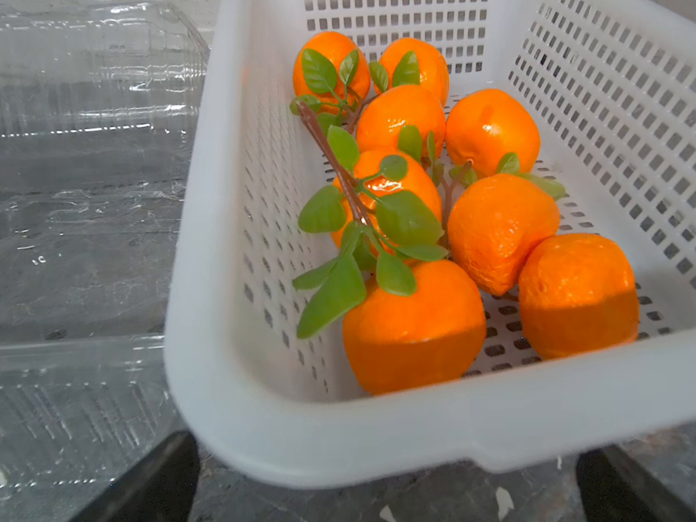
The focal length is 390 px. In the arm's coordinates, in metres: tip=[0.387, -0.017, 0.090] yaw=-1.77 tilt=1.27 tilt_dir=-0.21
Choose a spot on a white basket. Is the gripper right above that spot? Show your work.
White basket: pixel (638, 411)
Spot straight below the gripper: (395, 450)
Error right in the image ~ 0.054 m
Error up in the image ~ 0.003 m
Image right, in the arm's axes = (cos(yaw), sin(yaw)) = (cos(-1.77), sin(-1.77)) = (-0.198, -0.980)
Image up, in the arm's axes = (-sin(yaw), cos(yaw)) = (0.980, -0.198)
Move = error right * image right + error up * image up = 0.054 * (-0.198, -0.980) + 0.003 * (0.980, -0.198) = (-0.008, -0.054) m
Goal = tip + move = (0.387, -0.017) + (-0.008, -0.054) = (0.379, -0.071) m
Length of the move = sqrt((-0.008)**2 + (-0.054)**2) = 0.055 m
Lined up (within 0.02 m)? 0.055 >= 0.02, so no
